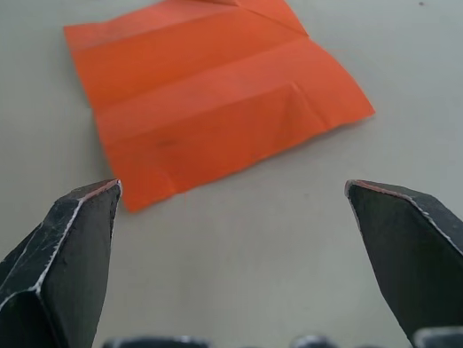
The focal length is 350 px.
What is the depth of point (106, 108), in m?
0.209
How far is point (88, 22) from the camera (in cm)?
25.2
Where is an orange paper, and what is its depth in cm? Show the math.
Location: (207, 80)
Opposite edges: (96, 120), (308, 37)
Size in pixels = sqrt((308 - 96)^2 + (120 - 37)^2) = 228 px
Actual size ≈ 15.2 cm
Distance = focal length * actual size / size in pixels = 350 * 15.2 / 228 = 23.3 cm
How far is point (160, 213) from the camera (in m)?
0.176
